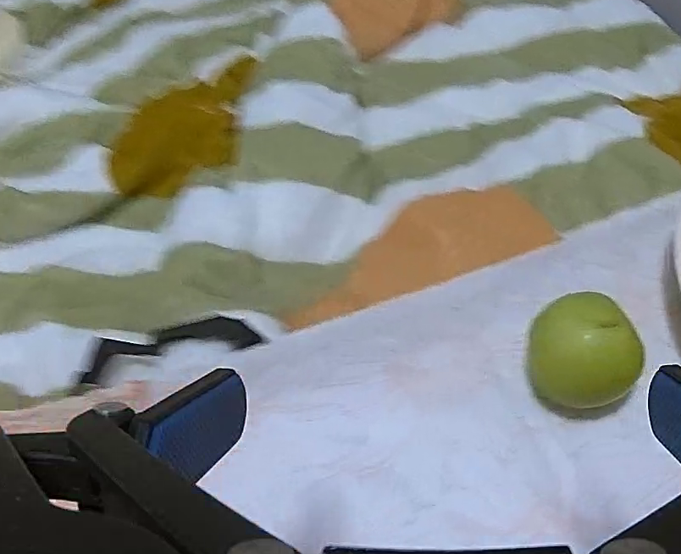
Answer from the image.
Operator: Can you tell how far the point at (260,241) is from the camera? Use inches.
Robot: 20.8
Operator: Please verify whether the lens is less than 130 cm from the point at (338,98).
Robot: Yep.
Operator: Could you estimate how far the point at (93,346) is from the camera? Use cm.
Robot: 45.4
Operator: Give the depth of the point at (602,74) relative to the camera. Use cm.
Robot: 70.8
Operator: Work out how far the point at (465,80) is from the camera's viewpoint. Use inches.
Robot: 28.4
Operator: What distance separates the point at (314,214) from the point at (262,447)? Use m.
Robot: 0.314
